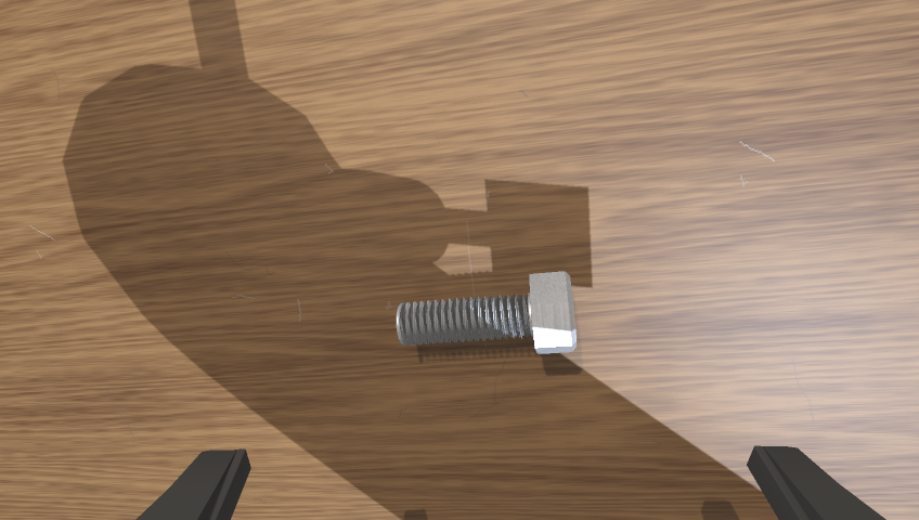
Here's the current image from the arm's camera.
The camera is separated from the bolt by seven inches.
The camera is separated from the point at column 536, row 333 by six inches.
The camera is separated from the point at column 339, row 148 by seven inches.
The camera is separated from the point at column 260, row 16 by seven inches.
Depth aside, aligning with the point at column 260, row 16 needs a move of three inches to the left and three inches up.
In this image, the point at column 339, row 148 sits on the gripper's left.
